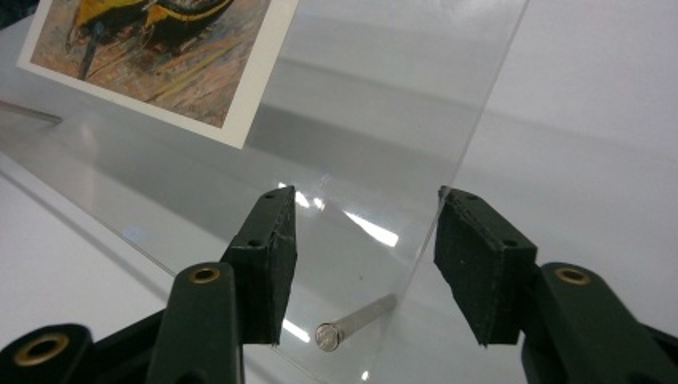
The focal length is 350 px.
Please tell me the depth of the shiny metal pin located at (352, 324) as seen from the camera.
Maybe 6.1 inches.
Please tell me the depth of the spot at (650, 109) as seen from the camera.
Maybe 8.2 inches.
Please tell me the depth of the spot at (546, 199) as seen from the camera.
Maybe 7.1 inches.
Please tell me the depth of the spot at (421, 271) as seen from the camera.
Maybe 6.6 inches.
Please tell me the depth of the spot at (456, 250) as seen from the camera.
Maybe 3.5 inches.
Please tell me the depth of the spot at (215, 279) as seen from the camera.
Maybe 2.6 inches.
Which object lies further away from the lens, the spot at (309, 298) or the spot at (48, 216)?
The spot at (48, 216), I'd say.
